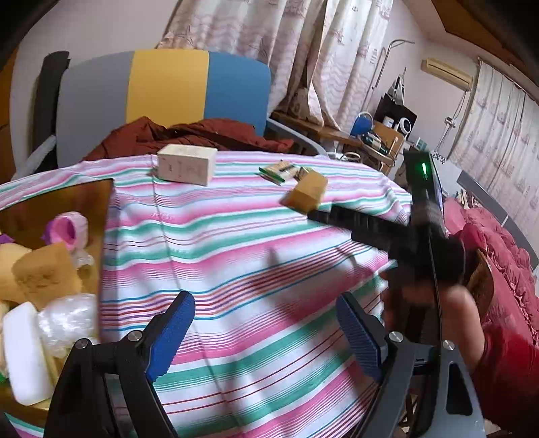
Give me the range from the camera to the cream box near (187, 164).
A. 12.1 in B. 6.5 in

A. 12.1 in

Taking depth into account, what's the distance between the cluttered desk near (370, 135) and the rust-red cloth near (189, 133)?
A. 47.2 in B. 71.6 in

B. 71.6 in

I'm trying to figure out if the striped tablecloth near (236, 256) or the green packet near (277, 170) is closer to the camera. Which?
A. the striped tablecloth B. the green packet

A. the striped tablecloth

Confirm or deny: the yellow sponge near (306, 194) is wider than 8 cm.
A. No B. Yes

A. No

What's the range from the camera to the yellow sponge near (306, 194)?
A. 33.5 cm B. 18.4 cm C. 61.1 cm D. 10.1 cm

A. 33.5 cm

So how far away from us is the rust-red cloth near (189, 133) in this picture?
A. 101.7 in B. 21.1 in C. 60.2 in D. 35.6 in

B. 21.1 in

